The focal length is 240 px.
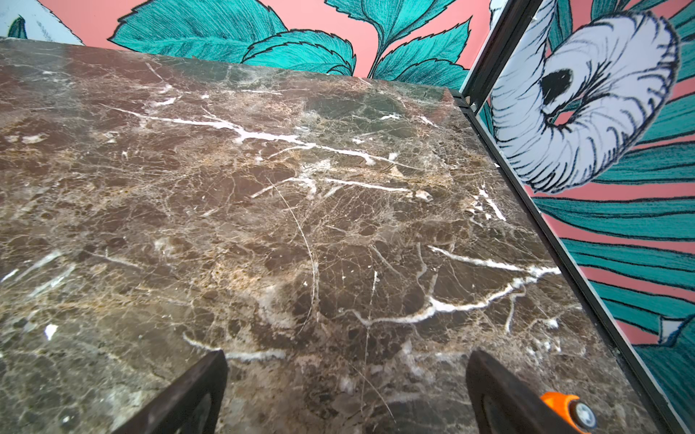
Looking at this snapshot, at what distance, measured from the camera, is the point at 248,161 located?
23.1 cm

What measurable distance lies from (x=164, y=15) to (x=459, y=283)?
463mm

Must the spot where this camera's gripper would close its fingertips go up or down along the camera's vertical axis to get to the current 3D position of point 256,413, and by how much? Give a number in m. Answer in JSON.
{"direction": "down", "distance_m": 0.043}

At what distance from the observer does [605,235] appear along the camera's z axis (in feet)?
0.820

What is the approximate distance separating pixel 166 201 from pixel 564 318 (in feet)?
1.056

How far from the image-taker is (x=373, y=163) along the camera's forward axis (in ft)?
0.837

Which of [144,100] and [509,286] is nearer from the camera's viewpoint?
[509,286]

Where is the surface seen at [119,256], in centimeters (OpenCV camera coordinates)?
(-15.2, 2.0, 16.5)

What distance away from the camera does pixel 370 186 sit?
235mm

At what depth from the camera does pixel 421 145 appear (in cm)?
28.7

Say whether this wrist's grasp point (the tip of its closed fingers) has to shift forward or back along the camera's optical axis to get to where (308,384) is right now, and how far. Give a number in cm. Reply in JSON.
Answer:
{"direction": "forward", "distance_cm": 4.5}

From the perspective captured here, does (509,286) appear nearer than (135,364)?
No

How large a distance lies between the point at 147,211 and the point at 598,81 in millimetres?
448

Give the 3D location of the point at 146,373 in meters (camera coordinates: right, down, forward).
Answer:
(-0.108, 0.075, 0.132)

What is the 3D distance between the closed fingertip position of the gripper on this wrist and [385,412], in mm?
69

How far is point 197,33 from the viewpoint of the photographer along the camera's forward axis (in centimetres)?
33.7

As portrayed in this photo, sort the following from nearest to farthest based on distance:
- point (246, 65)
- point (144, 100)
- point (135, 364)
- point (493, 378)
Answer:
1. point (493, 378)
2. point (135, 364)
3. point (144, 100)
4. point (246, 65)

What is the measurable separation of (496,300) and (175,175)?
0.917 ft

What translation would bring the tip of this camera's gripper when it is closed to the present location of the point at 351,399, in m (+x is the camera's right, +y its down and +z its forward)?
(0.005, 0.042, 0.044)

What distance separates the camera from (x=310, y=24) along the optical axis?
0.343 m

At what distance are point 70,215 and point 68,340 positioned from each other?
90mm

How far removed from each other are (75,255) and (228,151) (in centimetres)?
13.0

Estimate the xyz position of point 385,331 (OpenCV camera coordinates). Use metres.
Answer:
(0.027, 0.066, 0.162)

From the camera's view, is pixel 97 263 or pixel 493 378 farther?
pixel 97 263

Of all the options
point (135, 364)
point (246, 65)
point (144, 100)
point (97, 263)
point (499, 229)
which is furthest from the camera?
point (246, 65)

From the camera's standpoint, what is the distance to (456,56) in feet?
1.279

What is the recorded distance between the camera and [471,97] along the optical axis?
0.421 metres
